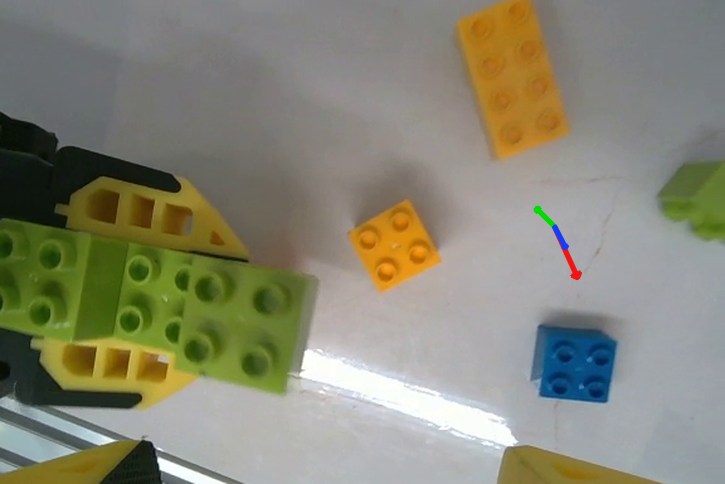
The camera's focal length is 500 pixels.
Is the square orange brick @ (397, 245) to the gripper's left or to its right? right
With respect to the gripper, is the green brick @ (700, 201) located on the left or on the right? right
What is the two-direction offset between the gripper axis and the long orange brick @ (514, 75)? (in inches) 3.2 inches right / 2.3 inches up
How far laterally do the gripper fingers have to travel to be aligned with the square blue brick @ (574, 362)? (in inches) 4.6 inches right
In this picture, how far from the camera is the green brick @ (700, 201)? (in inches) 7.9 inches
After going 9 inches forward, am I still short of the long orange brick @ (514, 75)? no
